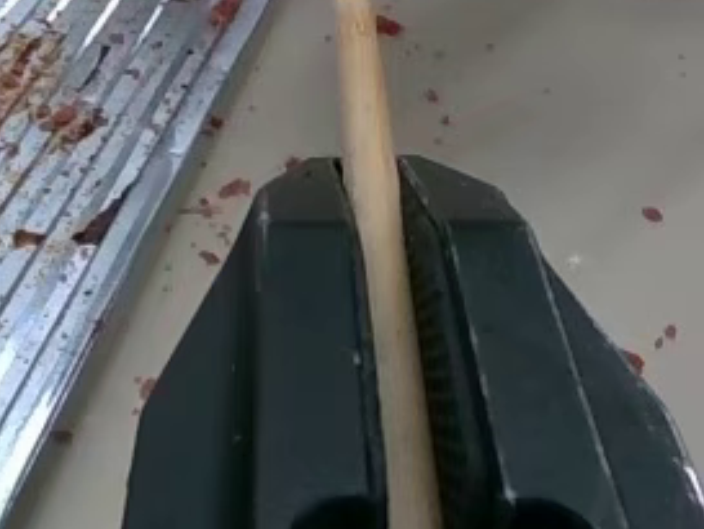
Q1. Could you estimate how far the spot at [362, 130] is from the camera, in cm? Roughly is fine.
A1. Close to 10 centimeters.

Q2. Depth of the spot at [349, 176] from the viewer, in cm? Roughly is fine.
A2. I'd say 9 centimeters.

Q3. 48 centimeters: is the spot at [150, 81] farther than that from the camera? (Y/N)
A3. N

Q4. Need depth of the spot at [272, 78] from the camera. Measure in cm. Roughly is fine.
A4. 27 centimeters.

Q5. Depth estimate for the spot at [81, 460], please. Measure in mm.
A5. Depth: 185 millimeters.

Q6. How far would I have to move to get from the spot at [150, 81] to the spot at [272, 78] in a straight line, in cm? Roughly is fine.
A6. approx 3 centimeters

